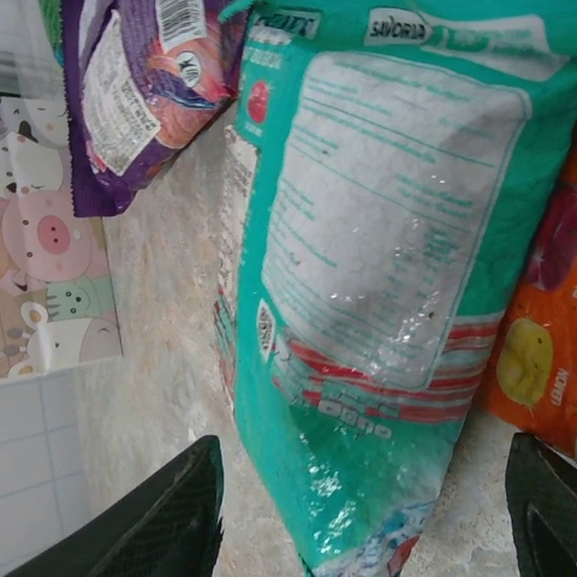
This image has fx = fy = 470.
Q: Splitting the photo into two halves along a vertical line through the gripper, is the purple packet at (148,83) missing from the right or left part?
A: Right
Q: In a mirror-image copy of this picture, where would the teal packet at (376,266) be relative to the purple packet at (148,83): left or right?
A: Left
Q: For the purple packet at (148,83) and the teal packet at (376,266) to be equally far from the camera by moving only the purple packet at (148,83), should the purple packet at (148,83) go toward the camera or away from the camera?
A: Toward the camera
